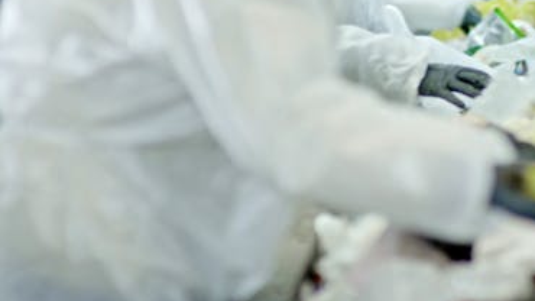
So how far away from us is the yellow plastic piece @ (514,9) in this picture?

about 4.251 meters

